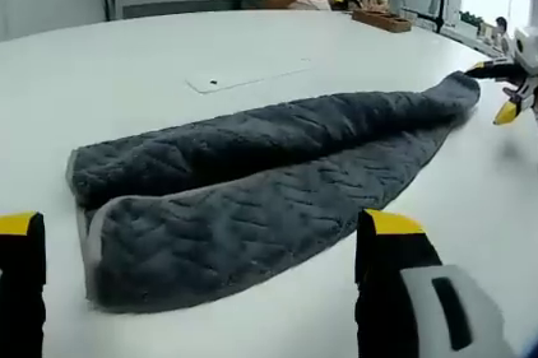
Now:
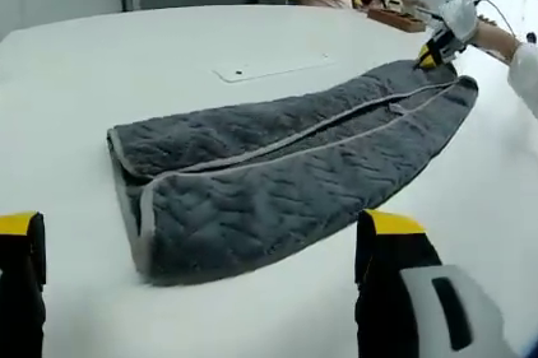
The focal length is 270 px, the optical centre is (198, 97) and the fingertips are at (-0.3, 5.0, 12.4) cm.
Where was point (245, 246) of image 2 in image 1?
[199, 278]
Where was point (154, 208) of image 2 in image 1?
[102, 235]
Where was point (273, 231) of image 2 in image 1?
[232, 261]
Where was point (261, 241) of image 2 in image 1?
[218, 272]
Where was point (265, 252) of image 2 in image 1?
[223, 284]
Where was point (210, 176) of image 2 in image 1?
[169, 198]
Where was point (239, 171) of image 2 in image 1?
[200, 192]
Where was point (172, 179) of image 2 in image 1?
[126, 202]
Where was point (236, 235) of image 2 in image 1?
[189, 266]
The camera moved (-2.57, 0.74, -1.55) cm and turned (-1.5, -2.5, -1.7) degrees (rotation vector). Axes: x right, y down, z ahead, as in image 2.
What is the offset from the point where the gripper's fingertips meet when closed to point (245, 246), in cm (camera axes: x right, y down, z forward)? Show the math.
In image 1: (199, 278)
Lens distortion: too large to triangulate
Depth ≈ 15.0 cm
Right of the camera ≈ 3.0 cm
Down from the camera ≈ 9.4 cm
From the fingertips = (right, down, depth) - fingertips = (3.0, 9.4, 15.0) - (-0.3, 5.0, 12.4) = (3.3, 4.4, 2.6) cm
Between the fingers? no
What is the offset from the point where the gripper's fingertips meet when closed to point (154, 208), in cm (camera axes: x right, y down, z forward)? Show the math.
In image 1: (102, 235)
Lens distortion: too large to triangulate
Depth ≈ 16.1 cm
Right of the camera ≈ -2.8 cm
Down from the camera ≈ 7.1 cm
From the fingertips = (right, down, depth) - fingertips = (-2.8, 7.1, 16.1) - (-0.3, 5.0, 12.4) = (-2.5, 2.1, 3.7) cm
Between the fingers? no
